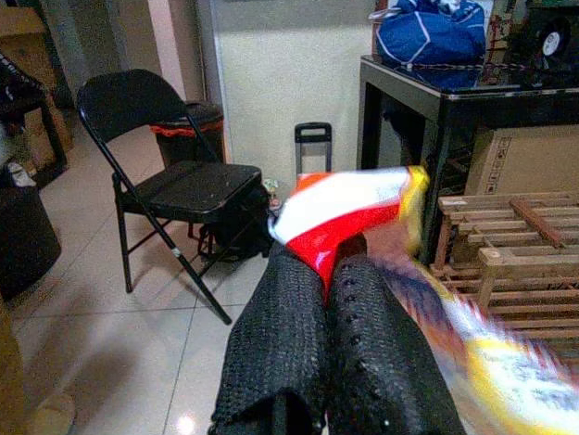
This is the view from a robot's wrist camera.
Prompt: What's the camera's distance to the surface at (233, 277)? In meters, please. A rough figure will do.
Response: 1.32 m

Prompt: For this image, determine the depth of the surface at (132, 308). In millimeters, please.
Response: 1201 mm

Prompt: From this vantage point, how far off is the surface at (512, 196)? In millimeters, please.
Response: 834 mm

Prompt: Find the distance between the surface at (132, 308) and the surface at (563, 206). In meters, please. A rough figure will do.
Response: 1.22 m

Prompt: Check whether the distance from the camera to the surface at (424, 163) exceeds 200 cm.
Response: no

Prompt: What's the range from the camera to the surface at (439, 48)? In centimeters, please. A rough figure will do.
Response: 100 cm

